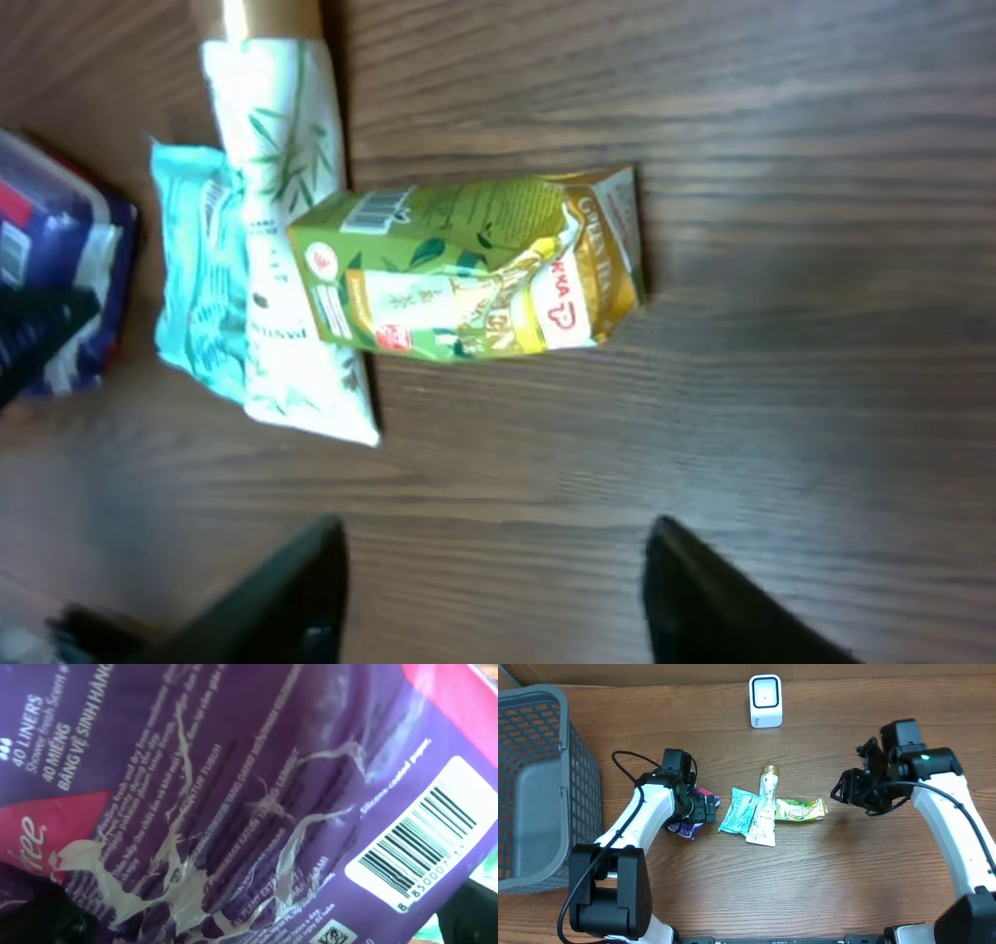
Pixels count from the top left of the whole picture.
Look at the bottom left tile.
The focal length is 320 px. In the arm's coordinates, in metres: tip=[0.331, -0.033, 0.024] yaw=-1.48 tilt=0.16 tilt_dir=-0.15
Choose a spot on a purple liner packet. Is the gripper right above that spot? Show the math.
Purple liner packet: at (245, 747)
Going straight down, the gripper lands at: (263, 889)
Gap right in the picture ≈ -0.005 m
Gap up in the picture ≈ 0.048 m
Picture right, in the arm's axes = (cos(yaw), sin(yaw)) = (cos(-1.48), sin(-1.48)) = (0.091, -0.996)
Picture up, in the arm's axes = (-sin(yaw), cos(yaw)) = (0.996, 0.091)
Move = gap right × picture right + gap up × picture up = -0.005 × (0.091, -0.996) + 0.048 × (0.996, 0.091) = (0.047, 0.009) m
New position = tip + move = (0.331, -0.033) + (0.047, 0.009) = (0.378, -0.024) m
Length of the move = √(0.047² + 0.009²) = 0.048 m
Lined up (within 0.02 m)? 0.048 ≥ 0.02, so no
